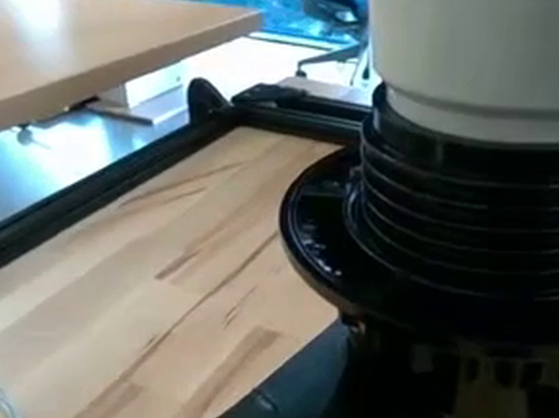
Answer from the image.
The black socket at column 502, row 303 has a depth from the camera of 7.0 cm.
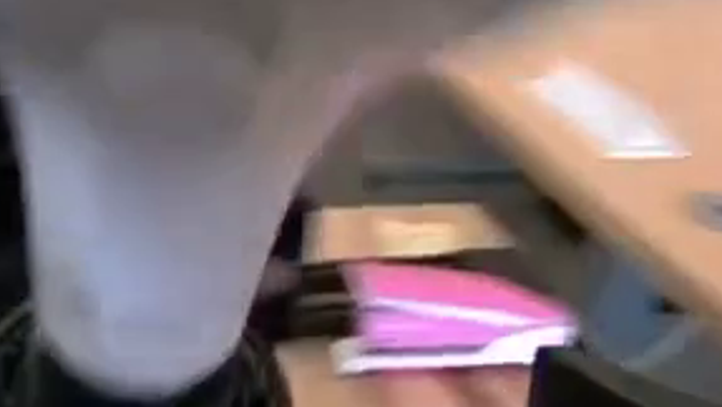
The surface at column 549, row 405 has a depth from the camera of 10.9 cm.
